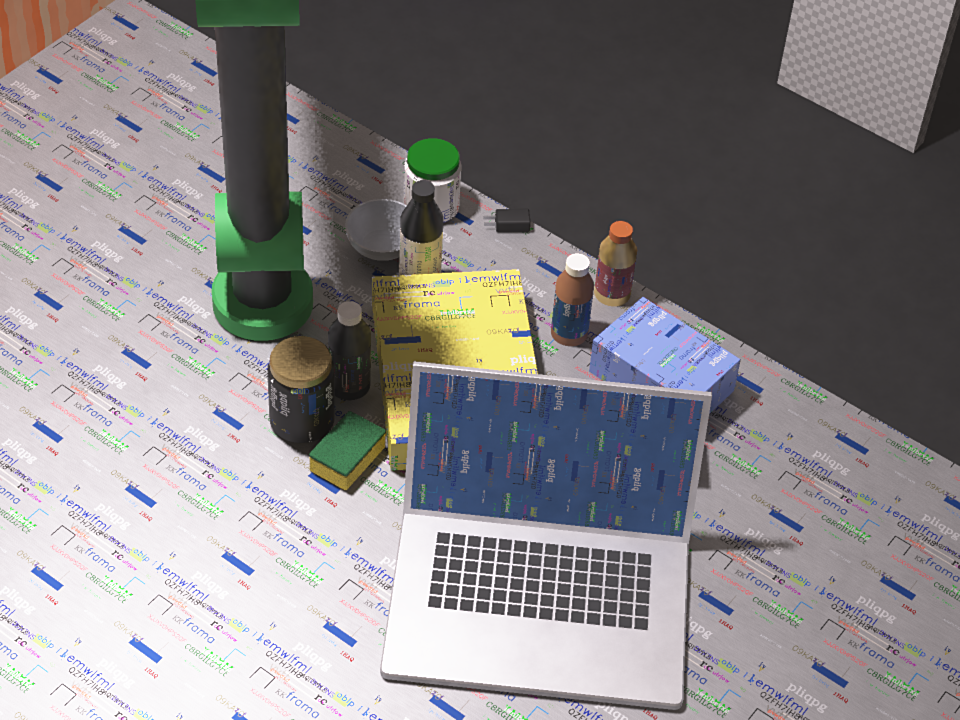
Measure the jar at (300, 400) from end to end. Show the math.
Real span: about 13.8 cm
Endpoints: (299, 336), (302, 442)
Span in pixels = sqrt((302 - 299)^2 + (442 - 336)^2) = 106 px
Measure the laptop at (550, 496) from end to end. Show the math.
Real span: about 37.1 cm
Endpoints: (530, 694), (563, 377)
Span in pixels = sqrt((563 - 530)^2 + (694 - 377)^2) = 319 px
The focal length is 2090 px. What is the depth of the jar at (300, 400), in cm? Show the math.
Depth = focal length * real span / span in pixels = 2090 * 13.8 / 106 = 272.1 cm
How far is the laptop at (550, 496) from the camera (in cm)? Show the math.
Depth = focal length * real span / span in pixels = 2090 * 37.1 / 319 = 243.1 cm
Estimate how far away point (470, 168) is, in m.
3.98
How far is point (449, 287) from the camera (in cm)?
277.3
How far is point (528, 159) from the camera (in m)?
4.00
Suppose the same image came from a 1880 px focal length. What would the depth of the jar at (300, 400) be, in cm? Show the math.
Depth = focal length * real span / span in pixels = 1880 * 13.8 / 106 = 244.8 cm
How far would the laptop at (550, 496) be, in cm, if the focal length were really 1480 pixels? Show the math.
Depth = focal length * real span / span in pixels = 1480 * 37.1 / 319 = 172.1 cm
